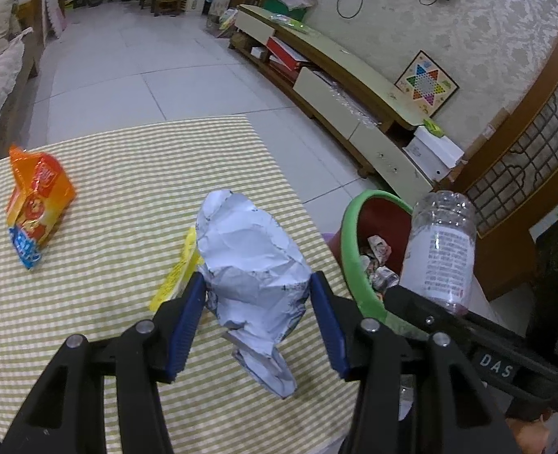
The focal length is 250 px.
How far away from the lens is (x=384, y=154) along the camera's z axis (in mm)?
1134

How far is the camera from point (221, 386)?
219 mm

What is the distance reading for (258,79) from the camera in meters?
1.498

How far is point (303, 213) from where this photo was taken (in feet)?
1.238

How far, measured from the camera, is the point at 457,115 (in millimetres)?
1049

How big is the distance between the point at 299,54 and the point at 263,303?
1.575 meters

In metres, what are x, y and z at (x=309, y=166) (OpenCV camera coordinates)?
(0.149, -0.288, 1.173)

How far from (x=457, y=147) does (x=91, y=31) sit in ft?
10.291

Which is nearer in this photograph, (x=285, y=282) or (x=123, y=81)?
(x=285, y=282)

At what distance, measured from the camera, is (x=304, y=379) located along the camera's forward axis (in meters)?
0.252

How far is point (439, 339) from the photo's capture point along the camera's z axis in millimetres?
67

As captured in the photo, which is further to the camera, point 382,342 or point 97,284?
point 97,284

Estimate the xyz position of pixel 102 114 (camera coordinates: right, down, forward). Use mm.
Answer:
(-845, -536, 898)

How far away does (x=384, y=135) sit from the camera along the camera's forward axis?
1.090m

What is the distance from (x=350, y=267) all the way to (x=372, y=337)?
0.893ft

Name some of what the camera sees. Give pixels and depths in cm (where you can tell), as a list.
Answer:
- orange snack bag [38,198]
- yellow-checked tablecloth [97,185]: 27.3 cm
- bin [351,252]: 33.5 cm
- bottle [440,252]: 14.9 cm

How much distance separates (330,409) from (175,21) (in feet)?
9.976

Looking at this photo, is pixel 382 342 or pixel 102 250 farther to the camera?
pixel 102 250
